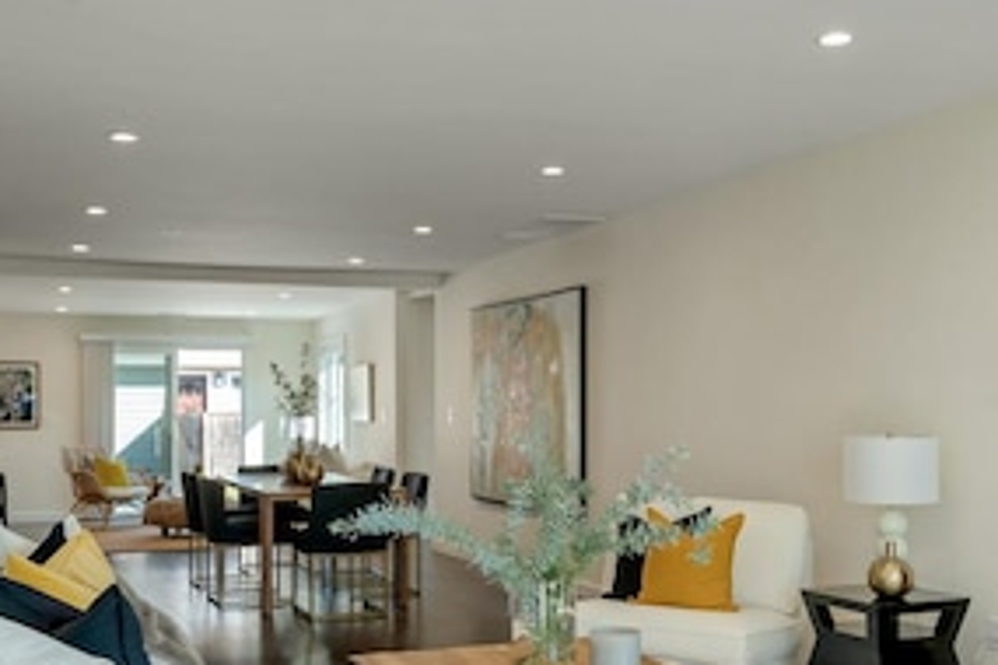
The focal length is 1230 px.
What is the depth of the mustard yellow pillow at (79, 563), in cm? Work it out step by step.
Edges: (64, 525), (115, 584)
True span ≈ 21.1 cm
Span in the image = √((115 - 64)² + (584 - 525)²) = 78 px
Distance = focal length · true span / span in the image = 1230 · 21.1 / 78 = 332.7 cm
